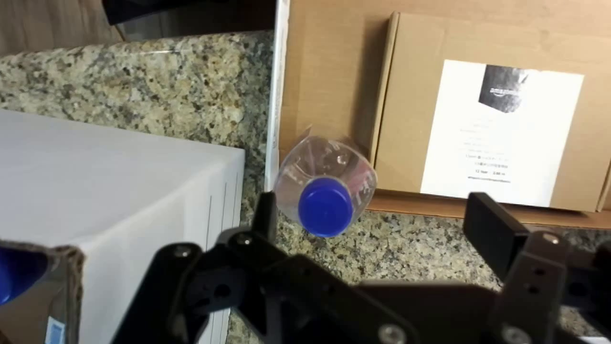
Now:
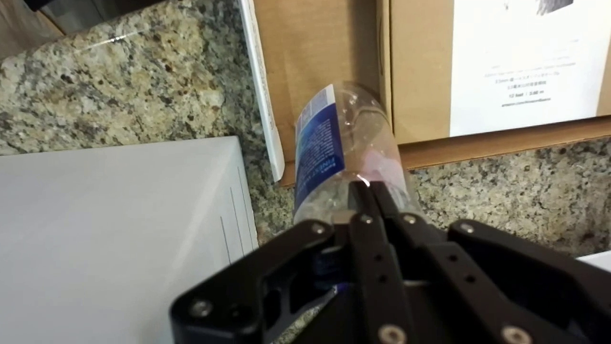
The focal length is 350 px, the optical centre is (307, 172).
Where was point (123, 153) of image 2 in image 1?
[148, 138]
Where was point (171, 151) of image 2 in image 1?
[188, 144]
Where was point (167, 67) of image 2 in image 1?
[205, 81]
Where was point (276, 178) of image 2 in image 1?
[266, 190]
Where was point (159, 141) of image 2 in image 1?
[180, 137]
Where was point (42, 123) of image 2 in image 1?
[95, 100]
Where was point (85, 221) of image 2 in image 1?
[110, 163]
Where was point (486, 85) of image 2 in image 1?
[457, 157]
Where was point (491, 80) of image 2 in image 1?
[462, 154]
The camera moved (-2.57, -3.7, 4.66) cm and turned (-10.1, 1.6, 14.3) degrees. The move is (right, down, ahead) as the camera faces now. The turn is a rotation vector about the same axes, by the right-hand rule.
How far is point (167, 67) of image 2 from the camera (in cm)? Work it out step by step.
In image 1: (205, 81)
Lens distortion: small
Without the rotation = (205, 81) rotated by (10.1, -1.6, -14.3) degrees = (159, 43)
Shift in y = 43 - 67 = -24 px
Pixels from centre = 43 - 172 = -129 px
Depth = (focal length * move down - pixels from centre * move ahead) / shift = (350 * (-3.7) - (-129) * 4.66) / (-24) = (-1295 - (-601.14)) / (-24) = -693.86 / (-24) = 28.9 cm
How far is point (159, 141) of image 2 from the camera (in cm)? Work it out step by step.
In image 1: (180, 137)
Lens distortion: small
Without the rotation = (180, 137) rotated by (10.1, -1.6, -14.3) degrees = (153, 108)
Shift in y = 108 - 141 = -33 px
Pixels from centre = 108 - 172 = -64 px
Depth = (focal length * move down - pixels from centre * move ahead) / shift = (350 * (-3.7) - (-64) * 4.66) / (-33) = (-1295 - (-298.24)) / (-33) = -996.76 / (-33) = 30.2 cm
